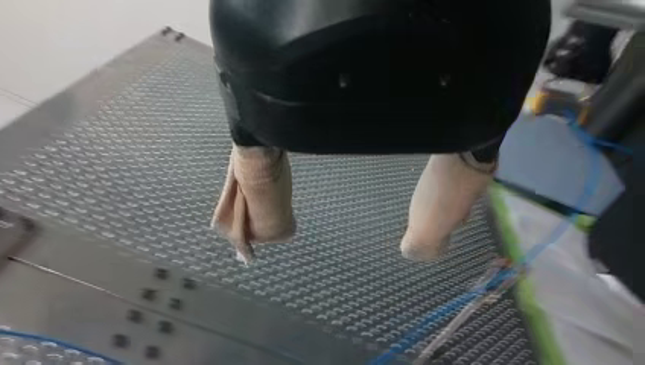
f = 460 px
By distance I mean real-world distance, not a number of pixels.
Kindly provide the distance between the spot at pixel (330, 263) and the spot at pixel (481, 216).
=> 46.0 cm.
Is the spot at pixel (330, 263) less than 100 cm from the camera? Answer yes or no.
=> Yes.
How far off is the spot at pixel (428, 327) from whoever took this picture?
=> 61.3 cm.
